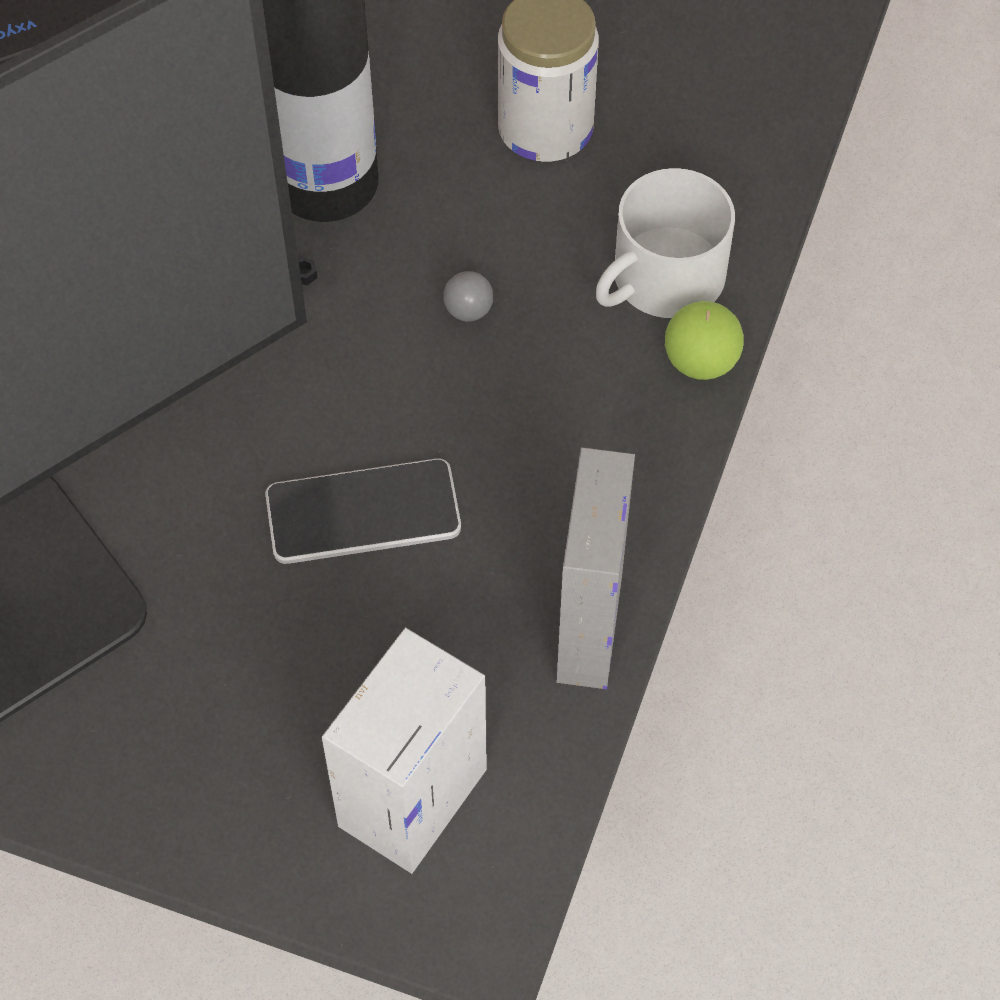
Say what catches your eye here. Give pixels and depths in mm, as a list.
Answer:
- ball (468, 296): 1647 mm

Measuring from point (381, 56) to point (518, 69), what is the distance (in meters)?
0.198

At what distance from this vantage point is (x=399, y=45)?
5.989 ft

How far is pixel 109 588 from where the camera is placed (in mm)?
1547

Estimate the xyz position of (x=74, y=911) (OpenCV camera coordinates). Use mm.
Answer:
(-455, 440, 2236)

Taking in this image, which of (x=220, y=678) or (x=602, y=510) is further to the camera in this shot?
(x=220, y=678)

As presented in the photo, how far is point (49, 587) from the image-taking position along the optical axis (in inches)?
60.91

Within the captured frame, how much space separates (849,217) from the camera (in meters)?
2.701

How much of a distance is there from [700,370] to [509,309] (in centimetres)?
17.1

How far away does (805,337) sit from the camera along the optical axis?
8.554 ft

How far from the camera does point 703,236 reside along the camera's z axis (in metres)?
1.714

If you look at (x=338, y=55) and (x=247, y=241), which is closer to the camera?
(x=247, y=241)

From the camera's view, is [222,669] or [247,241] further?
[222,669]

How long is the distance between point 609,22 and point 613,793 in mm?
877

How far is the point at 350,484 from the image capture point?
1593mm

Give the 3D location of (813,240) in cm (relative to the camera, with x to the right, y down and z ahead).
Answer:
(40.2, -33.3, 268.3)

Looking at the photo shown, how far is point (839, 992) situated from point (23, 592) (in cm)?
105.8

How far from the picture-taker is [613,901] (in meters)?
2.241
